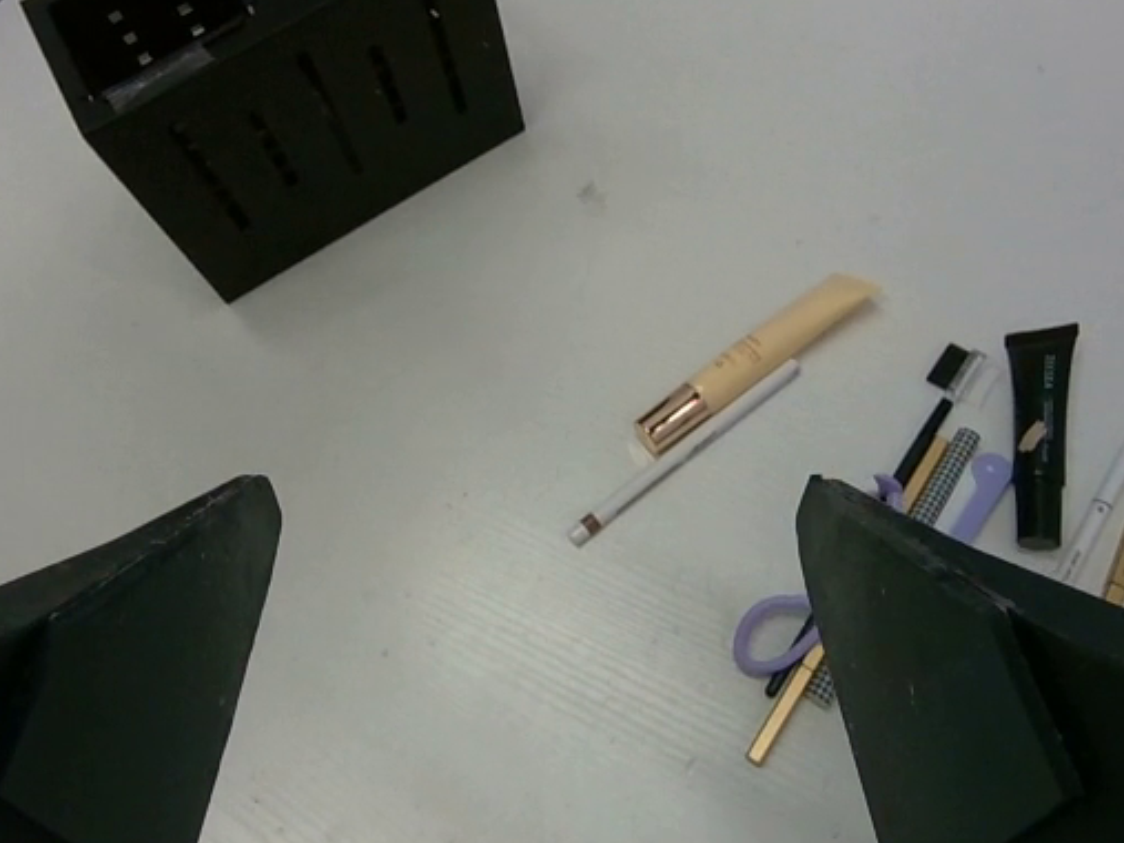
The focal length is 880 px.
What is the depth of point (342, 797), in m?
0.335
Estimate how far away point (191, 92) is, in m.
0.357
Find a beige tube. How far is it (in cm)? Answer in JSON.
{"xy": [836, 298], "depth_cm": 38.9}
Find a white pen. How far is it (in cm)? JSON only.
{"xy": [763, 389], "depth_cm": 38.1}
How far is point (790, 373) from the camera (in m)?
0.384
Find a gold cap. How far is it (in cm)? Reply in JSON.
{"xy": [683, 409], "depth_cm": 37.4}
